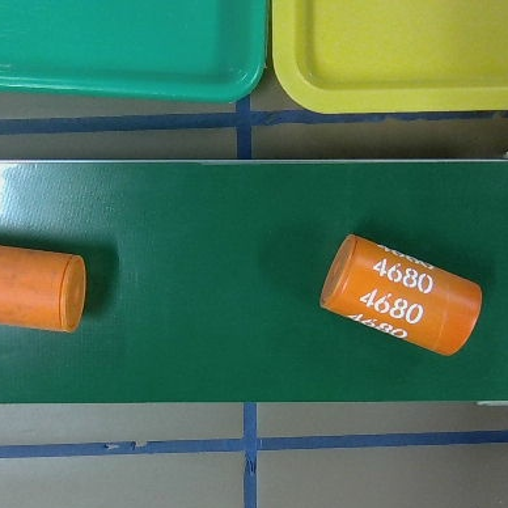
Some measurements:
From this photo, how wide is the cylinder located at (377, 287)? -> Just about 0.044 m.
